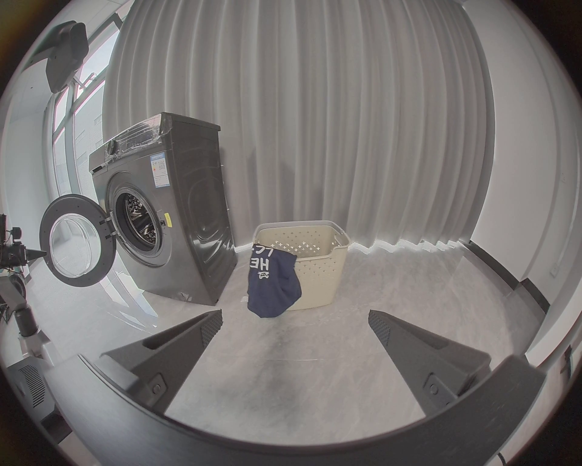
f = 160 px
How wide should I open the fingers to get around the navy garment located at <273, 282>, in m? 0.184
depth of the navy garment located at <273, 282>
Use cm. 51.9
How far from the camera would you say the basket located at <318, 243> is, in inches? 32.2
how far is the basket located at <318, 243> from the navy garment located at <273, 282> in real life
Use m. 0.378
